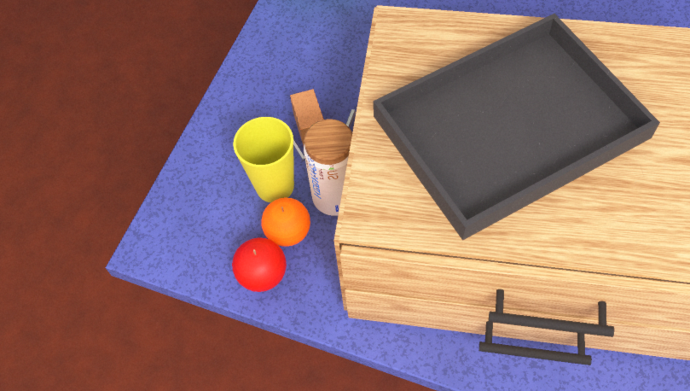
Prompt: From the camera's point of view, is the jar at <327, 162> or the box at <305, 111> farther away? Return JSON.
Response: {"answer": "box"}

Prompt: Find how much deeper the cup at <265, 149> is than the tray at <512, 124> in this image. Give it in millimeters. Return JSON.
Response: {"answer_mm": 179}

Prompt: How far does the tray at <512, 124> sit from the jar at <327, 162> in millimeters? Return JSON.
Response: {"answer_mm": 217}

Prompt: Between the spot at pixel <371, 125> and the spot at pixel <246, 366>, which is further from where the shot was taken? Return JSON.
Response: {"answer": "spot at pixel <246, 366>"}

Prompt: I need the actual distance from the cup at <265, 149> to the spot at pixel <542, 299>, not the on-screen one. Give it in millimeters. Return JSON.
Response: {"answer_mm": 414}

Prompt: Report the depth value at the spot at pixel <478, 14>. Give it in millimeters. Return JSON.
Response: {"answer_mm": 897}

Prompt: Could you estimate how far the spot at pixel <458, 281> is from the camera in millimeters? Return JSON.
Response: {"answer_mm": 769}

